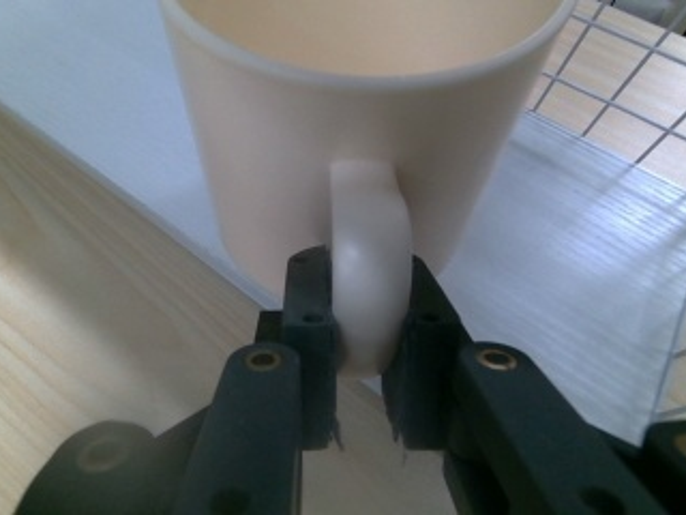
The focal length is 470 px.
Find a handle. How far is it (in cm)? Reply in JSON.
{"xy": [371, 226], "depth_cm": 7.3}
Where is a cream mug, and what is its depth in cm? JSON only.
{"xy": [356, 95], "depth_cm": 7.0}
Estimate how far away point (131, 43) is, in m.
0.223
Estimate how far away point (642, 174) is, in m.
0.209
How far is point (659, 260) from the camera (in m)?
0.185
